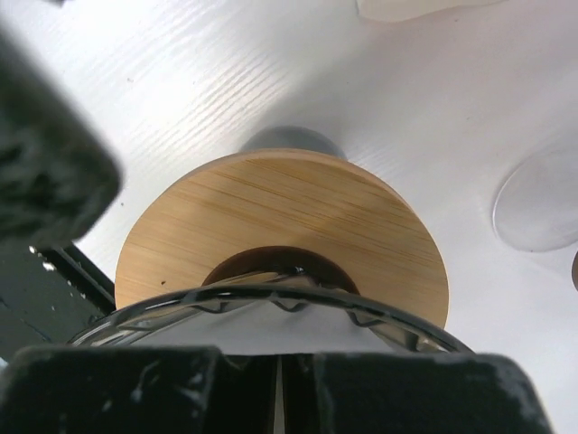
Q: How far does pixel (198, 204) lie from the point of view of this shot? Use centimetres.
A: 10.9
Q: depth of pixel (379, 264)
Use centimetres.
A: 11.5
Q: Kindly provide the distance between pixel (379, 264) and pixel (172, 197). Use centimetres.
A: 6.9
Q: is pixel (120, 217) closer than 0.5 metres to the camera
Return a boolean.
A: True
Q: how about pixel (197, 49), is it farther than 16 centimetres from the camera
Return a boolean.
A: True
